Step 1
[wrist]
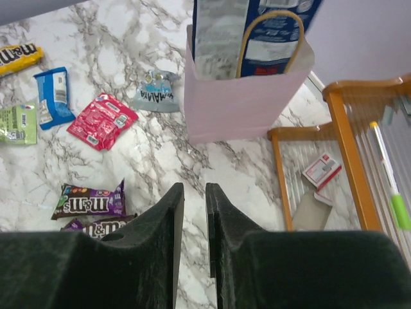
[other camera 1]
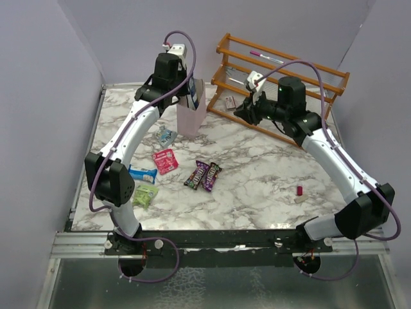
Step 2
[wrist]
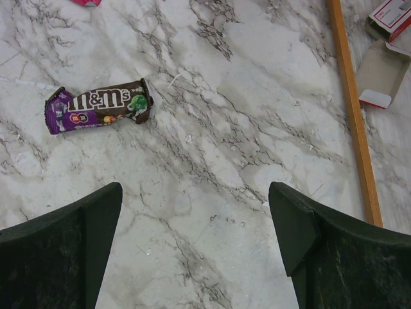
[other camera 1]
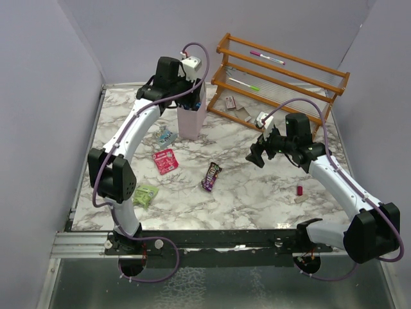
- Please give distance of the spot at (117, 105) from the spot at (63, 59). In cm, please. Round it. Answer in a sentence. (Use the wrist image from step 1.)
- The spot at (63, 59) lies at a distance from the spot at (117, 105) of about 17 centimeters.
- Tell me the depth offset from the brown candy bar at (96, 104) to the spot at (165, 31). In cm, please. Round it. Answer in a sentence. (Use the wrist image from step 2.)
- The depth gap between the brown candy bar at (96, 104) and the farther spot at (165, 31) is 5 centimeters.
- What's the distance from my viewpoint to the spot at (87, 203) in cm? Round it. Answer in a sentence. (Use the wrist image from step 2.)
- The estimated depth of the spot at (87, 203) from the camera is 11 centimeters.
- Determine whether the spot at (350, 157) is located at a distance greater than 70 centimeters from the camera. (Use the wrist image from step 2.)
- No
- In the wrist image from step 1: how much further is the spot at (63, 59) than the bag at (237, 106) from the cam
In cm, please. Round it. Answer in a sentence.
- Seen from the camera, the spot at (63, 59) lies further off than the bag at (237, 106) by about 16 centimeters.
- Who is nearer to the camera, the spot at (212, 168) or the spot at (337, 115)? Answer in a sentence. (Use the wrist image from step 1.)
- Looking at the spot at (212, 168) and the spot at (337, 115), what sits nearer the lens is the spot at (337, 115).
